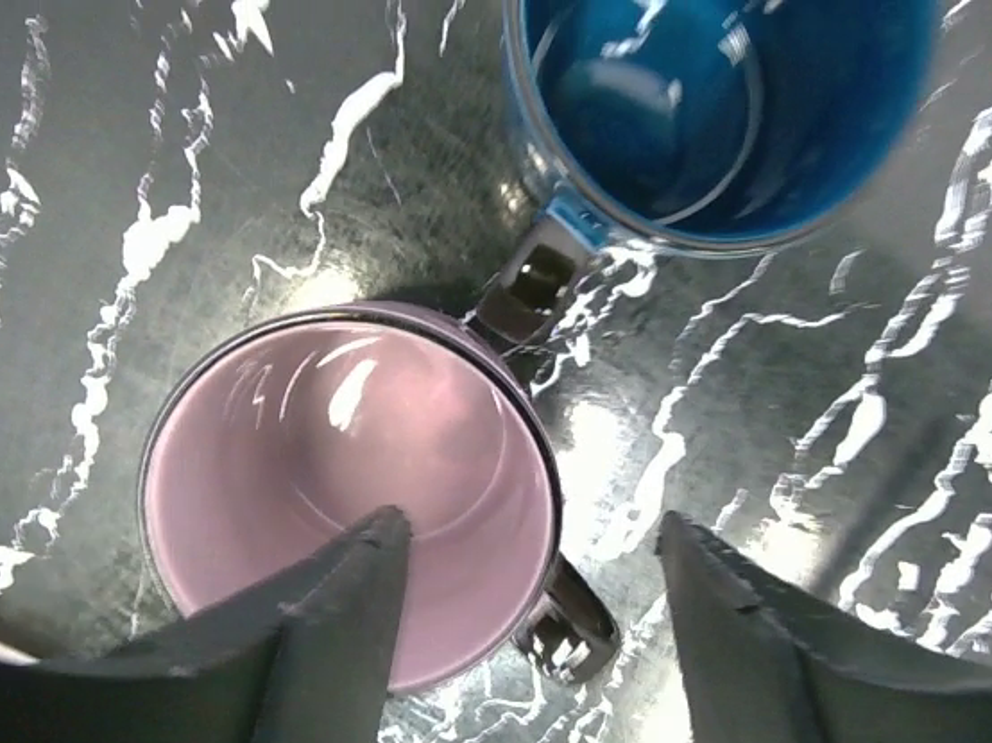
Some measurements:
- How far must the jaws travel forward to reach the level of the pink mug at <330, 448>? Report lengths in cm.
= 5.7
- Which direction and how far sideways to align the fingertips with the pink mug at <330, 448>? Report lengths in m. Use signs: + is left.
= +0.067
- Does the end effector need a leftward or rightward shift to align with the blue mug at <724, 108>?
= right
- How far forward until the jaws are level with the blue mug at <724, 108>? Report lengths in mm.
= 136
